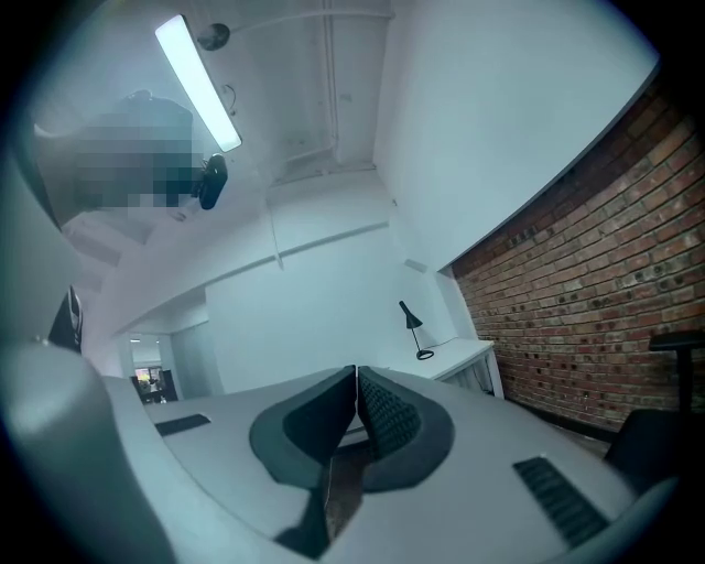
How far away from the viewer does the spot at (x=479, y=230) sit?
Maybe 834mm.

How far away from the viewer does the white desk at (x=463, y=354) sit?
Maybe 918mm.

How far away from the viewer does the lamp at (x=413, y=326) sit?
Maybe 1212mm.

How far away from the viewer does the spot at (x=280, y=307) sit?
Maybe 1439mm.

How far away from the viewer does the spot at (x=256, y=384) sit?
Maybe 1246mm.

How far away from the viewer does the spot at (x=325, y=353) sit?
Maybe 1348mm.

